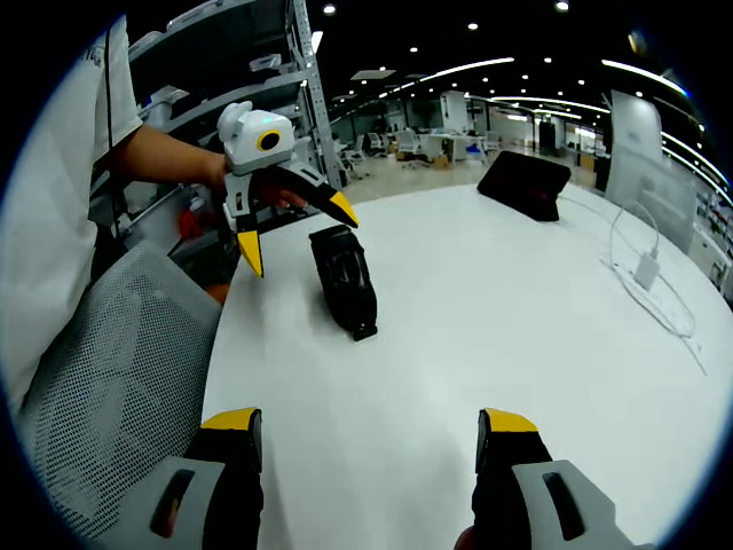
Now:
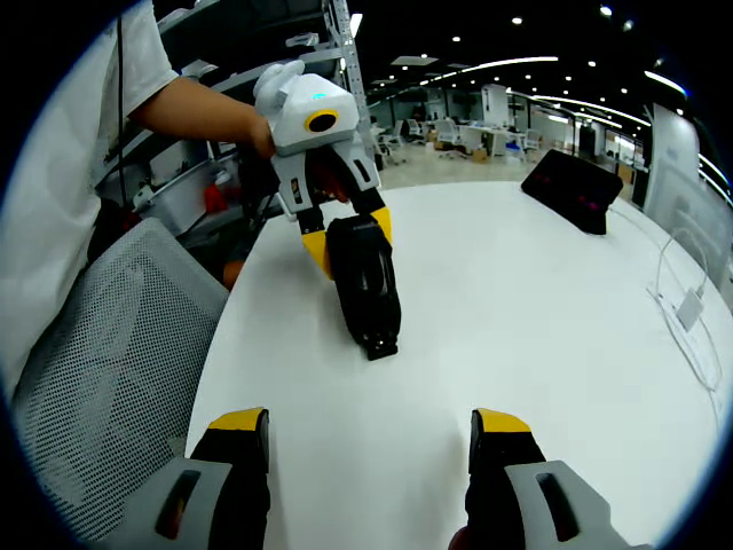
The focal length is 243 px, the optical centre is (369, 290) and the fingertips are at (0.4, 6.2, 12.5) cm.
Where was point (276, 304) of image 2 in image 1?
[268, 309]
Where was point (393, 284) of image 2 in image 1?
[368, 277]
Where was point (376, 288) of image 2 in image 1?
[354, 280]
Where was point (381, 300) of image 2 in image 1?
[361, 290]
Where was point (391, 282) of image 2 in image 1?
[366, 275]
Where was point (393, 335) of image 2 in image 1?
[372, 318]
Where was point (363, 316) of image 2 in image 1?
[346, 304]
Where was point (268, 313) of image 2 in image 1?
[261, 318]
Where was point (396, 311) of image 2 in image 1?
[373, 298]
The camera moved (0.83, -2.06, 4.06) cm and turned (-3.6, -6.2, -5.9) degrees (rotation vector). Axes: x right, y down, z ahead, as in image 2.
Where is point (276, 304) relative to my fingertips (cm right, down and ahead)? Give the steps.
In image 1: (268, 309)
Lens distortion: too large to triangulate
Estimated depth ≈ 25.8 cm
Right of the camera ≈ -10.4 cm
Down from the camera ≈ 1.5 cm
From the fingertips = (right, down, depth) - fingertips = (-10.4, 1.5, 25.8) - (0.4, 6.2, 12.5) = (-10.8, -4.7, 13.3) cm
Between the fingers? no
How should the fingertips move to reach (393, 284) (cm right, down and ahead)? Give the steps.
In image 1: (368, 277)
Lens distortion: small
With the camera's turn undone = (368, 277) rotated by (3.6, 6.2, 5.9) degrees = (397, 263)
Disparity in y = 263 - 284 = -21 px
Pixels from centre = 263 - 290 = -27 px
Depth = (focal length · move down - pixels from centre · move ahead) / disparity = (243 · (-2.06) - (-27) · 4.06) / (-21) = (-500.58 - (-109.62)) / (-21) = -390.96 / (-21) = 18.6 cm
Right of the camera = (x - centre x) · depth / focal length = (393 - 369) · 18.6 / 243 = 1.8 cm
Down from the camera = (y - centre y) · depth / focal length = (284 - 290) · 18.6 / 243 = -0.5 cm
From the fingertips = (right, down, depth) - fingertips = (1.8, -0.5, 18.6) - (0.4, 6.2, 12.5) = (1.4, -6.7, 6.1) cm
Between the fingers? no
